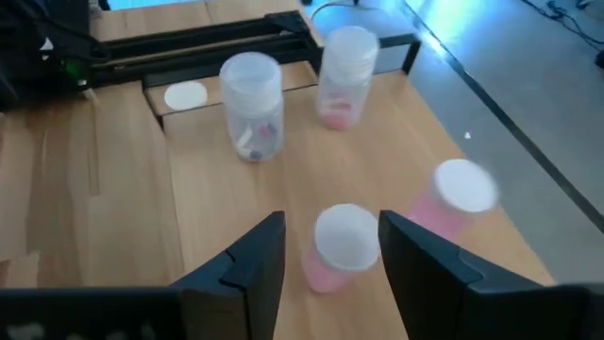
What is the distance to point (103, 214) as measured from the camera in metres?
0.321

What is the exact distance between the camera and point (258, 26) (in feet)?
1.630

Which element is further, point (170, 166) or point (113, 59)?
point (113, 59)

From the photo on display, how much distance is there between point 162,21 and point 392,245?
0.565 metres

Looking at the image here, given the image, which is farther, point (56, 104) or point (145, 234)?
point (56, 104)

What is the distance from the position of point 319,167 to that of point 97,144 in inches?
12.36

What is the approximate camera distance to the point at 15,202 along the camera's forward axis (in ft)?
1.053

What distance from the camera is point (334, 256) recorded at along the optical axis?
110 mm

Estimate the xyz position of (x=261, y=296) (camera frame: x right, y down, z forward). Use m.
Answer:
(-0.011, 0.029, 0.071)

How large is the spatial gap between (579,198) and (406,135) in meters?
1.664

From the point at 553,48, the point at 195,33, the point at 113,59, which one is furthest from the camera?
the point at 553,48

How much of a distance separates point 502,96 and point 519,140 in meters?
0.312

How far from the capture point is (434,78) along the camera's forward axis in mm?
1774

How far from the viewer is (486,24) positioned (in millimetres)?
2126

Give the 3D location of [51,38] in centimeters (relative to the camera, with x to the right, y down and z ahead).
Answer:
(-31.5, -16.4, 37.1)

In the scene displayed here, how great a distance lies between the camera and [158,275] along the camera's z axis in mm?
294

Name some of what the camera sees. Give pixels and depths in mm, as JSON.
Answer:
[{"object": "pink bottle", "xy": [342, 247], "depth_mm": 112}]

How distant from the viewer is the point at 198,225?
0.173 metres
